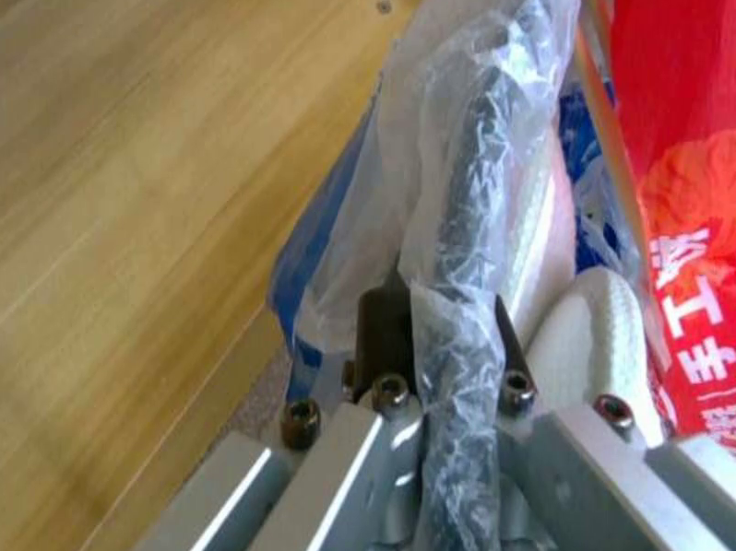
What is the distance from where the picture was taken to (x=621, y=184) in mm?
145

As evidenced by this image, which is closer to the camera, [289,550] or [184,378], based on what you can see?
[289,550]

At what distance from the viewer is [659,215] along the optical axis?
142 mm

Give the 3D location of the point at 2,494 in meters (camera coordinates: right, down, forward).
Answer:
(-0.209, 0.094, 0.259)

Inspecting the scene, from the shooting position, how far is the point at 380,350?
0.112 meters

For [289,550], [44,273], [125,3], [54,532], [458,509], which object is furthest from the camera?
[125,3]

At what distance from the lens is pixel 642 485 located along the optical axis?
0.071 m

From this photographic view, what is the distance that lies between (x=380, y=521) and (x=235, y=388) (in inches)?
8.57

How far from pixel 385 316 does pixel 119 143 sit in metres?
0.305

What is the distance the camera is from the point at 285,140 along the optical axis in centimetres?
35.9

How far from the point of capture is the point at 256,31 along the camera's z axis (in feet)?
1.286

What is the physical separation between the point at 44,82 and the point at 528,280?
382mm

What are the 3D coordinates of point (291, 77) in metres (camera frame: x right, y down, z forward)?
(-0.063, -0.124, 0.380)

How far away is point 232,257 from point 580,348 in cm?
24.9

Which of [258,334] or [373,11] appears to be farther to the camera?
[373,11]

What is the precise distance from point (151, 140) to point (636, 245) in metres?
0.329

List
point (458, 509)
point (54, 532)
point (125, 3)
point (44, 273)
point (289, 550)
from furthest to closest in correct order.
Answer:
point (125, 3) > point (44, 273) > point (54, 532) > point (458, 509) > point (289, 550)

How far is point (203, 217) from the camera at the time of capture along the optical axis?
0.329 meters

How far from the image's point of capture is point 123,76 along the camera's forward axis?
1.186 feet

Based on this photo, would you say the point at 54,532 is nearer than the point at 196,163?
Yes

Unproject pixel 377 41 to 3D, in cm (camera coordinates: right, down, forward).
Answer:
(0.9, -15.6, 40.4)

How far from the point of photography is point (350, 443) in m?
0.085

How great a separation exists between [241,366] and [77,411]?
0.324 ft
